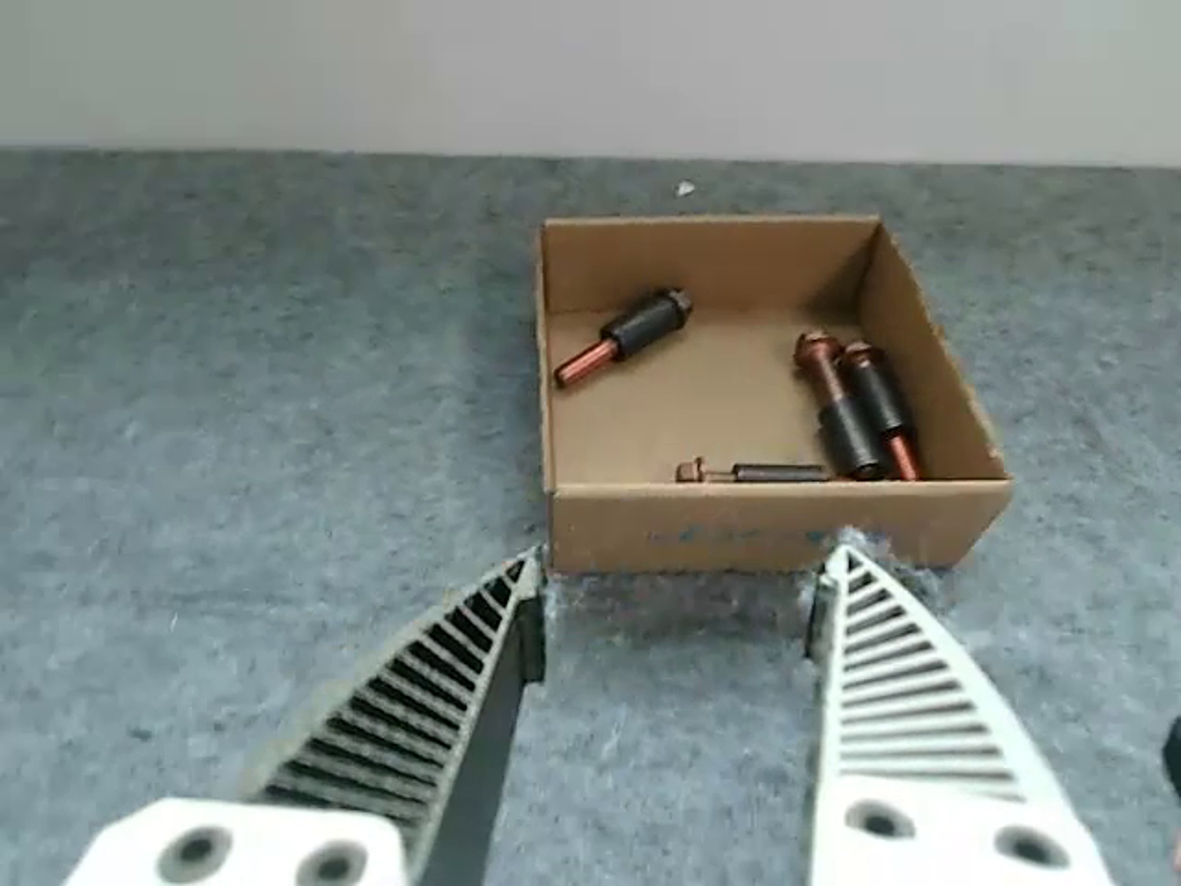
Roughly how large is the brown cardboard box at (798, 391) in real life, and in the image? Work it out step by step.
Real size ≈ 16.5 cm
Edges: (540, 396), (968, 388)
Size in pixels = √((968 − 540)² + (396 − 388)²) = 428 px
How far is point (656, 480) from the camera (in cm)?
33.1
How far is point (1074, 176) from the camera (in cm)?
47.7
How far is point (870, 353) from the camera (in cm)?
35.3
